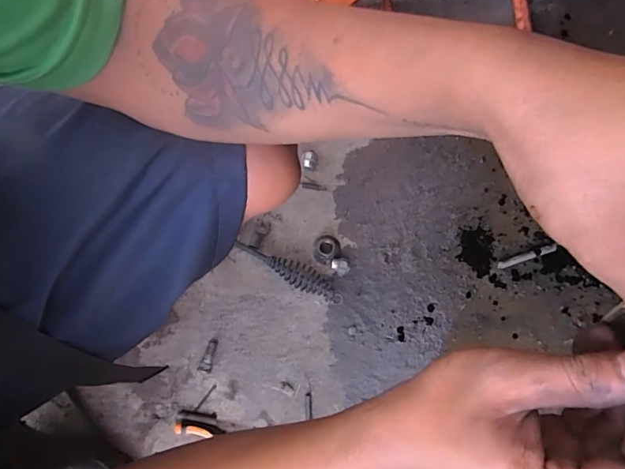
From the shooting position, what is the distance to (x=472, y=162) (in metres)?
0.699

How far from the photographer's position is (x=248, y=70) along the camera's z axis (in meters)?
0.223

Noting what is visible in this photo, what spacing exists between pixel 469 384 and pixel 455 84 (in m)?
0.125

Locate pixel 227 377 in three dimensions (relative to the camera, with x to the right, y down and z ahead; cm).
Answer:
(-11.5, 19.3, 63.3)

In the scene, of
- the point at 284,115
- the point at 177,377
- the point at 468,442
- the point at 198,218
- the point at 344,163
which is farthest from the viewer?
the point at 344,163

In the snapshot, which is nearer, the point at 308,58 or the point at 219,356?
the point at 308,58

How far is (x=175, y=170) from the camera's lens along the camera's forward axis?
307 mm

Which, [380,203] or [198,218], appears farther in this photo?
[380,203]

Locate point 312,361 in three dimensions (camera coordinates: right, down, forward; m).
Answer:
(0.001, 0.171, 0.629)

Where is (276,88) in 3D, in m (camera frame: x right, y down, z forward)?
(-0.017, -0.068, 0.222)

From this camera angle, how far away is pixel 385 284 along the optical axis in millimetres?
664

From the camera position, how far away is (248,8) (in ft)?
0.746

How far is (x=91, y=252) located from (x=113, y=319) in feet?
0.162

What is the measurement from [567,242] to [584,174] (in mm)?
25

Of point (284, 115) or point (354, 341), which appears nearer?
point (284, 115)

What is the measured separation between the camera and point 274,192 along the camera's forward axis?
0.337 m

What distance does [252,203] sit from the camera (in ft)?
1.083

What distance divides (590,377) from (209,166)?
239 millimetres

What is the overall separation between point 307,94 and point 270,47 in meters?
0.027

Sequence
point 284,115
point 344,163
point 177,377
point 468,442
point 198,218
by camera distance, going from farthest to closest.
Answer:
point 344,163, point 177,377, point 198,218, point 284,115, point 468,442

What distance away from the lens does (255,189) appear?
0.325m

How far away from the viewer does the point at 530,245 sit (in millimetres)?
675
